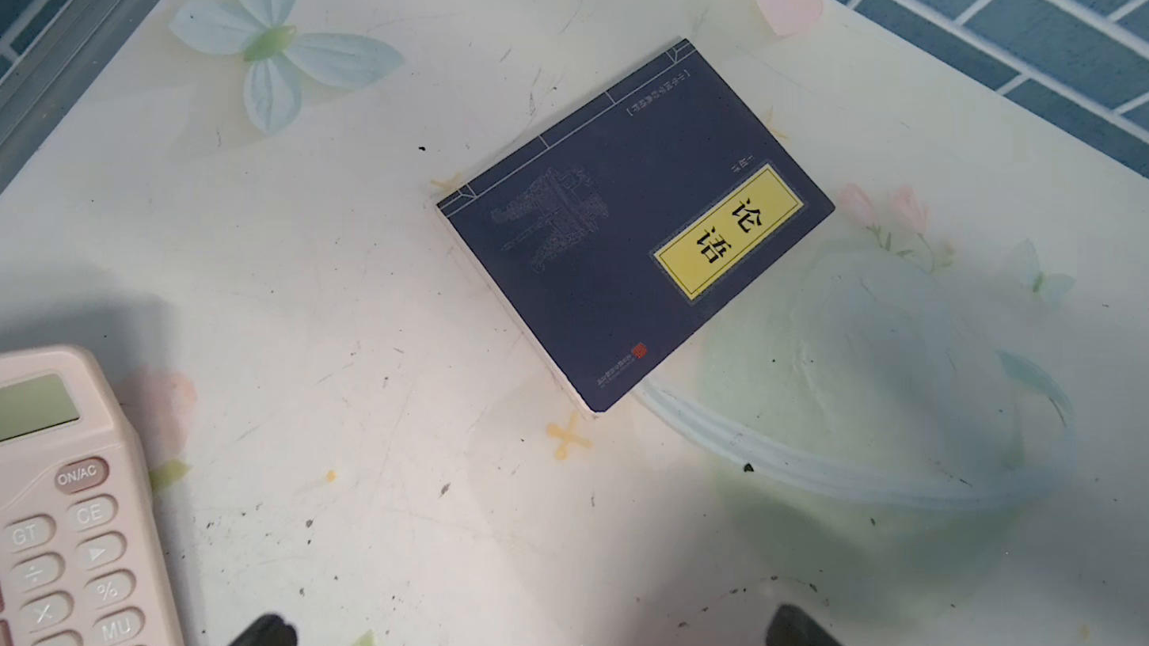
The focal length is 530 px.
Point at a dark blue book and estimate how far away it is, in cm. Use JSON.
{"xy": [632, 218], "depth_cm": 28.5}
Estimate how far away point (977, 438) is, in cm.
29.6
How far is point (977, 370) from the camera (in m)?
0.306
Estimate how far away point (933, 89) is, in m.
0.351
